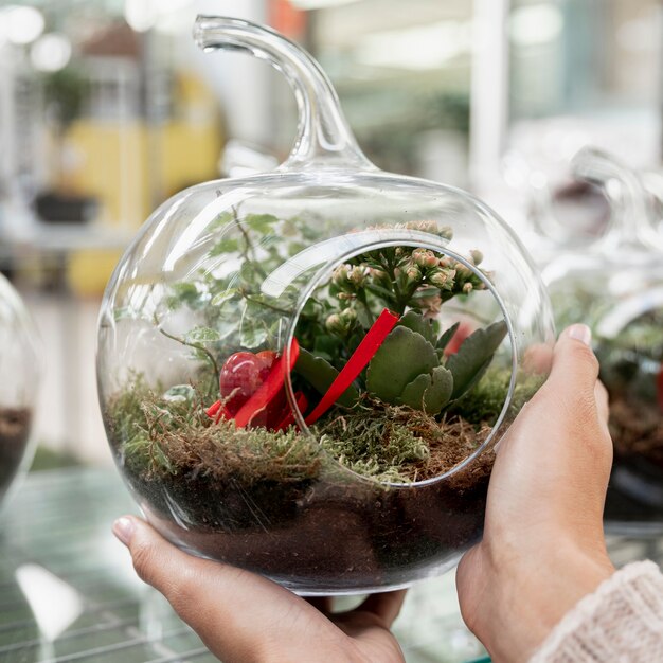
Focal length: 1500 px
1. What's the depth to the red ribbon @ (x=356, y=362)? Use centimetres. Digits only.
60.2
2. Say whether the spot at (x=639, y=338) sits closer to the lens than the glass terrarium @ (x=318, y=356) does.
no
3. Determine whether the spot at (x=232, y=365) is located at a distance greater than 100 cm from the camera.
no
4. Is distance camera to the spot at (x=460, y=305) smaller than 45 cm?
no
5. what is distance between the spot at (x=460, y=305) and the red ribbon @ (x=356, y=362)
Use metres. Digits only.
0.086
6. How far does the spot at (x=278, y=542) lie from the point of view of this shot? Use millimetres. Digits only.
613
